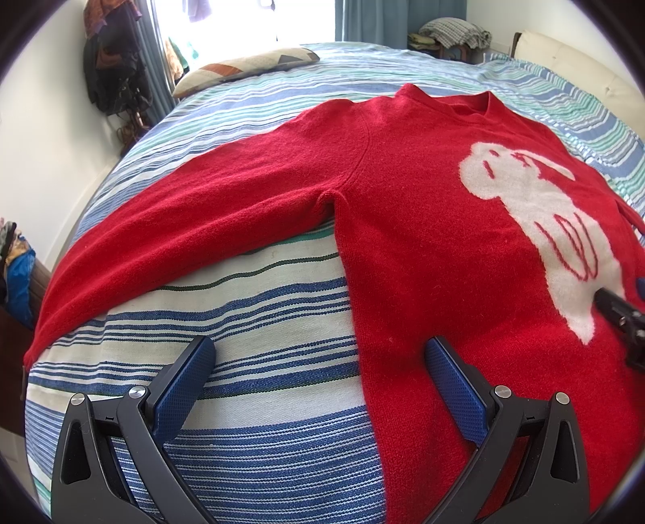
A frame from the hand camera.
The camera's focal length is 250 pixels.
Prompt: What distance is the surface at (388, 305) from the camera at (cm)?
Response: 9.5 cm.

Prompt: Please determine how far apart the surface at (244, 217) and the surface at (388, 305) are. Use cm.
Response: 8.2 cm.

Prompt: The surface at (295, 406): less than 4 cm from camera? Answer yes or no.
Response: No.

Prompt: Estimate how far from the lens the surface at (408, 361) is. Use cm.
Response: 8.5 cm.

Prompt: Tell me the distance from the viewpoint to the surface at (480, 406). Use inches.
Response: 2.0 in.

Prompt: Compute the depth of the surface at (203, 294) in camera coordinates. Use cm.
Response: 10.5 cm.

